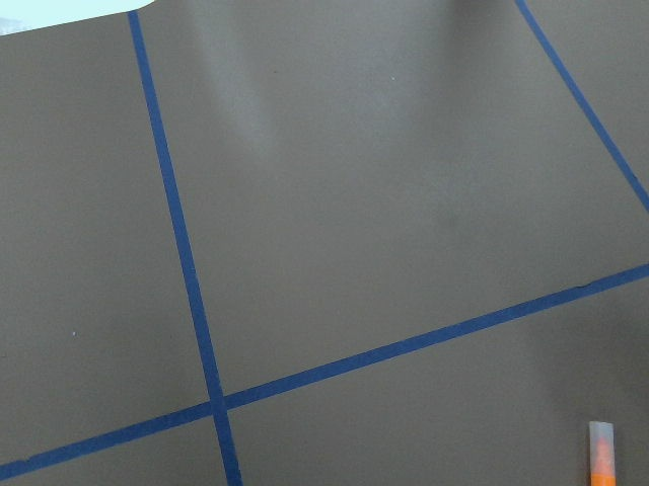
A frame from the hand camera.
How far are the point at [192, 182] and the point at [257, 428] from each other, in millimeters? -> Around 211 millimeters.
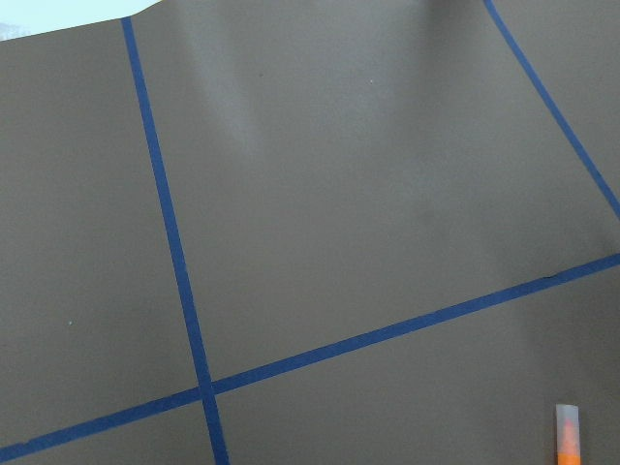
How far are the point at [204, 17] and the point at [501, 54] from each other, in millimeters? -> Around 325 millimeters.
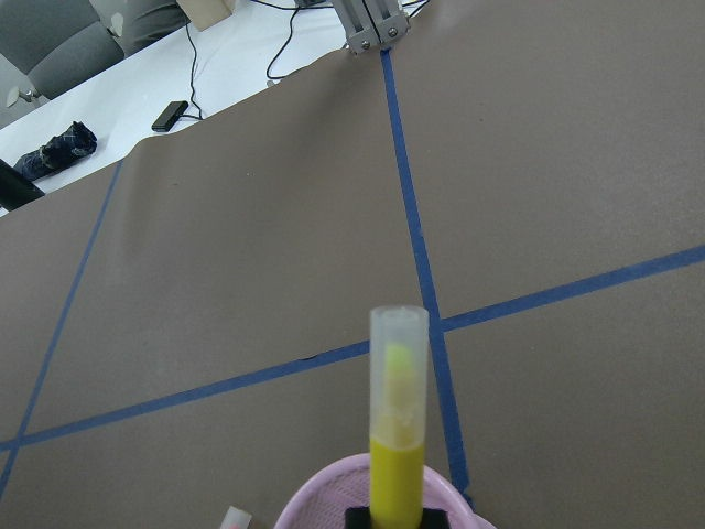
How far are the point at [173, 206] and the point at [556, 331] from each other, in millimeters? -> Around 439 millimeters.
